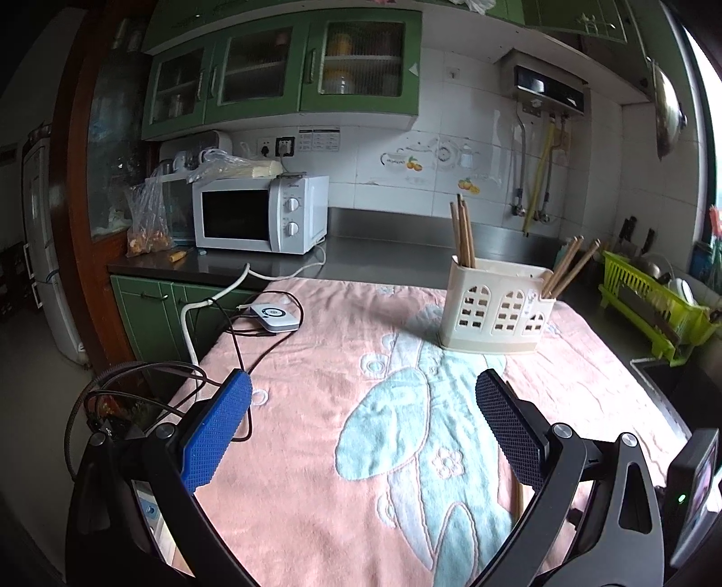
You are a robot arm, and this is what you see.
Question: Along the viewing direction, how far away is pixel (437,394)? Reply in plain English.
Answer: The distance from the camera to pixel (437,394) is 13.7 in.

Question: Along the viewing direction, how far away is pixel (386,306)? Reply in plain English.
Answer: The distance from the camera to pixel (386,306) is 22.5 in.

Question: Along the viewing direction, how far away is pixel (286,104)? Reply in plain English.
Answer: The distance from the camera to pixel (286,104) is 27.8 in.

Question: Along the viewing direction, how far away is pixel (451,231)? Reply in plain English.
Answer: The distance from the camera to pixel (451,231) is 44.6 in.

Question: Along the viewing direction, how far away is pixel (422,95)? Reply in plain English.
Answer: The distance from the camera to pixel (422,95) is 36.4 in.

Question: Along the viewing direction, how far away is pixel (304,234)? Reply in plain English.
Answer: The distance from the camera to pixel (304,234) is 32.8 in.

